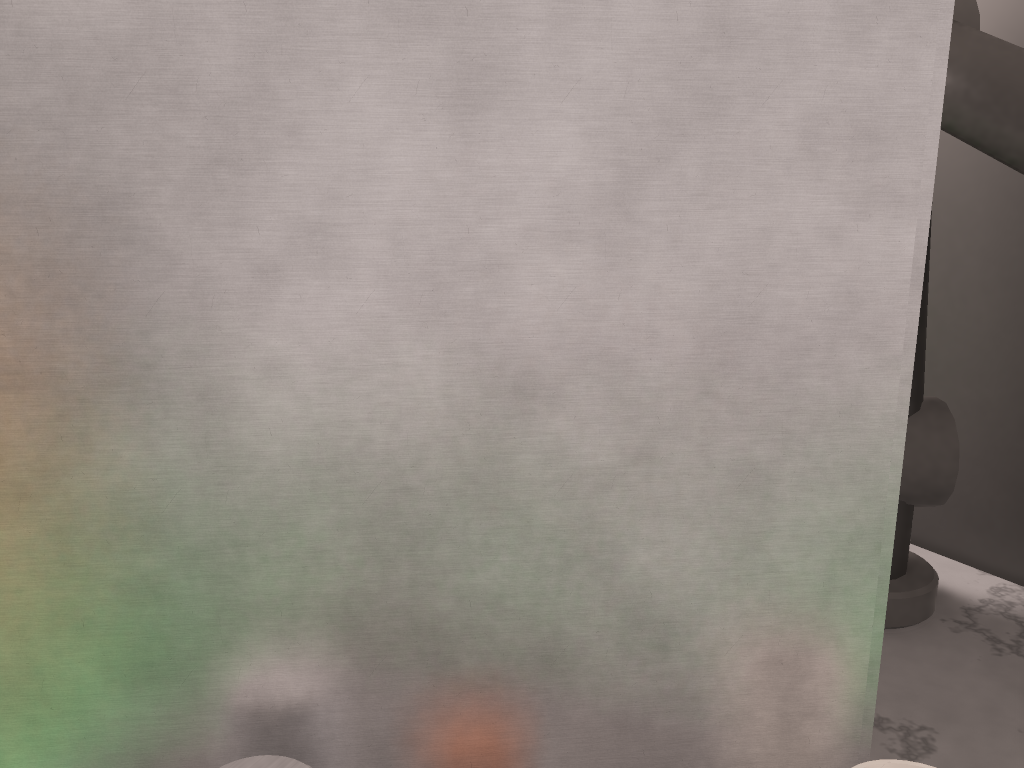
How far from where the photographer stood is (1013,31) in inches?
34.19

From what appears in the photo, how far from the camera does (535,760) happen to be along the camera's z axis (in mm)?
513

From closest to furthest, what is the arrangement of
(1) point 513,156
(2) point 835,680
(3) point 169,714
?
1. (1) point 513,156
2. (3) point 169,714
3. (2) point 835,680

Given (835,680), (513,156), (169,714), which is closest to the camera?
(513,156)

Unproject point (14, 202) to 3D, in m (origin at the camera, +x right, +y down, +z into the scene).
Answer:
(-0.215, -0.078, 0.413)

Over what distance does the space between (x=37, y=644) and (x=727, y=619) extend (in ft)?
1.136

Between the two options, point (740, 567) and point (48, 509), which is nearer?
point (48, 509)

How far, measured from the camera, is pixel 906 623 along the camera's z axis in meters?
0.837

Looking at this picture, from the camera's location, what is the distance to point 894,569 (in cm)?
85.4

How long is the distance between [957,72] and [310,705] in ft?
2.093

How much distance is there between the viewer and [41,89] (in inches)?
15.88

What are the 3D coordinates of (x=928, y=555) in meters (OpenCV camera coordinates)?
(0.431, 0.178, 0.991)

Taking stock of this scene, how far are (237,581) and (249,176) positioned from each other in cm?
19.4

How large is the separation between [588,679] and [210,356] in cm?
25.4

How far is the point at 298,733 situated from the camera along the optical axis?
19.37 inches

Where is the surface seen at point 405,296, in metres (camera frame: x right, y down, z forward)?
(-0.049, -0.041, 0.443)

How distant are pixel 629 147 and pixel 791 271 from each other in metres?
0.101

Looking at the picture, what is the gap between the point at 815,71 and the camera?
0.440 meters

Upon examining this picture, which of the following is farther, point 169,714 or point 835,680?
point 835,680

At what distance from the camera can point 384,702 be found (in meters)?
0.493

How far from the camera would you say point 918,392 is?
830 millimetres

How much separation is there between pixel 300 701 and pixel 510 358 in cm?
20.7

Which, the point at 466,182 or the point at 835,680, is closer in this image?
the point at 466,182
